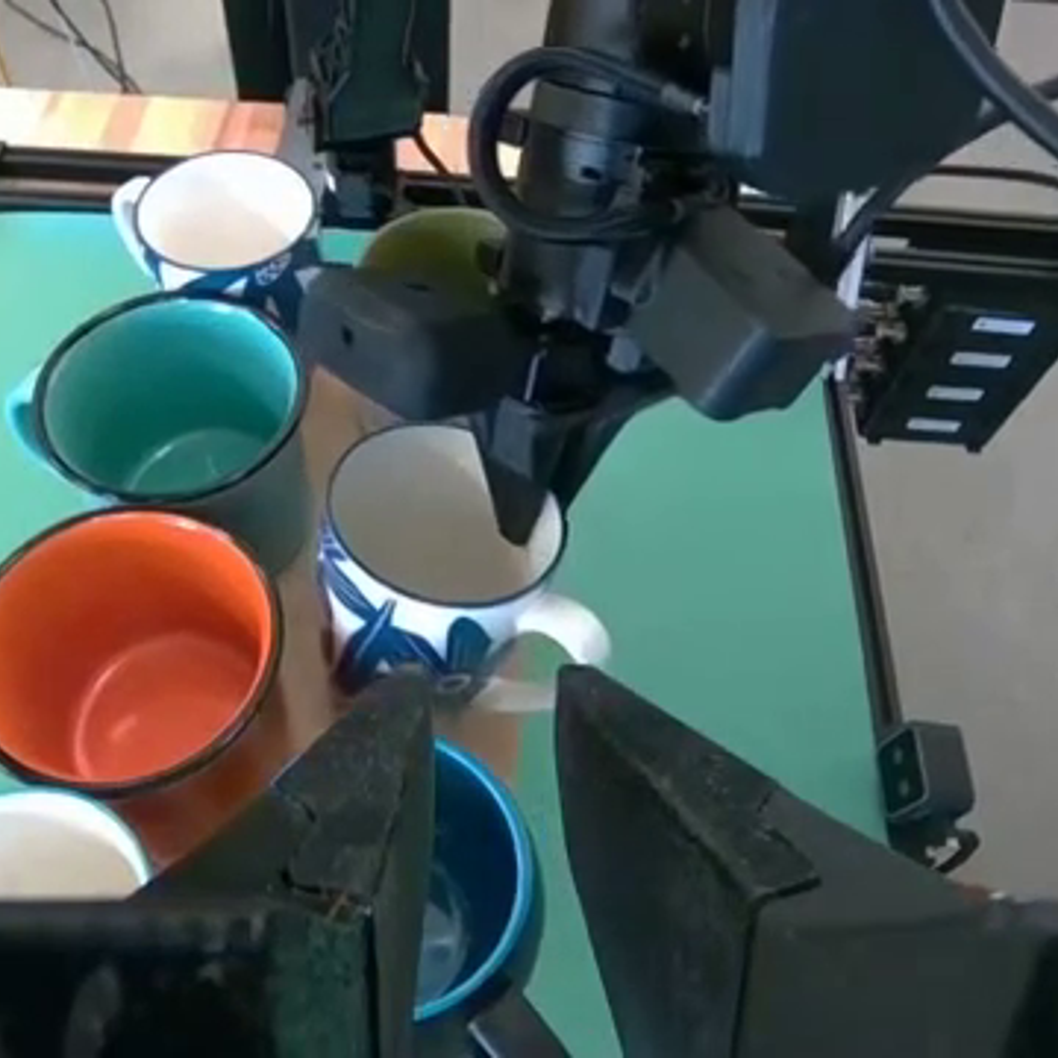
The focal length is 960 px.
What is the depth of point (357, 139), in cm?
69.4
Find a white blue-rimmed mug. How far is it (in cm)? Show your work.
Position in the image: (436, 589)
Edge pixels: (321, 567), (556, 567)
Size in pixels = 556 - 321 = 235 px
Physical size: about 8.4 cm
Distance from the camera = focal length * physical size / size in pixels = 960 * 8.4 / 235 = 34.3 cm
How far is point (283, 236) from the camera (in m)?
0.42
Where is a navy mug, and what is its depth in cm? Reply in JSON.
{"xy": [474, 862], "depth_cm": 31.6}
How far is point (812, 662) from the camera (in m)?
0.58
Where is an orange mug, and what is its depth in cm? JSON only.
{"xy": [101, 677], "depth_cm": 40.6}
